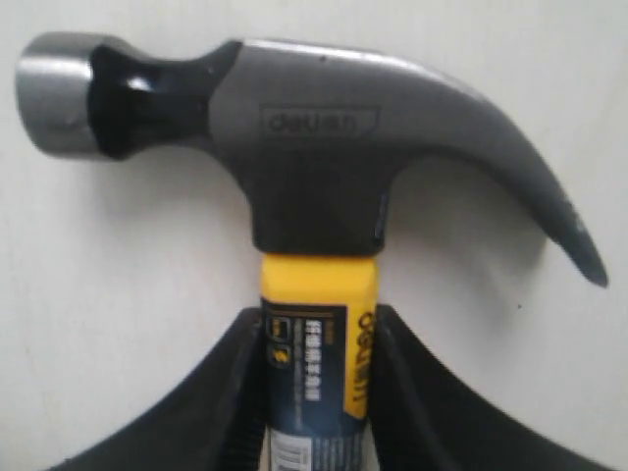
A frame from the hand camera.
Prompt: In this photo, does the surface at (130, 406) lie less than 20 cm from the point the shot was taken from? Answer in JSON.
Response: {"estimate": true}

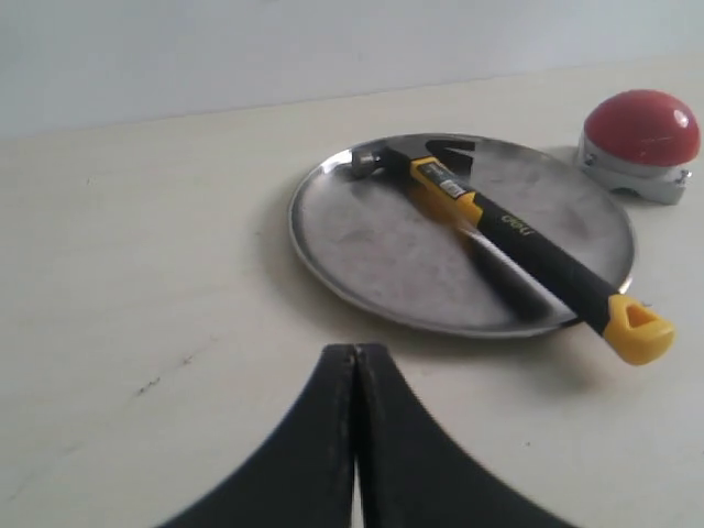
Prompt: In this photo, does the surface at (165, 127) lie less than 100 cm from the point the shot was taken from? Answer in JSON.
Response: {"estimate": true}

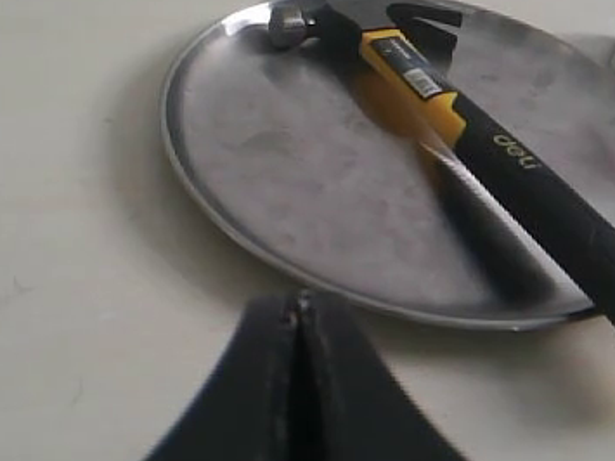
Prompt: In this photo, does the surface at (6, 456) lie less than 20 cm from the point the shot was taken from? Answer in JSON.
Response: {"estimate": false}

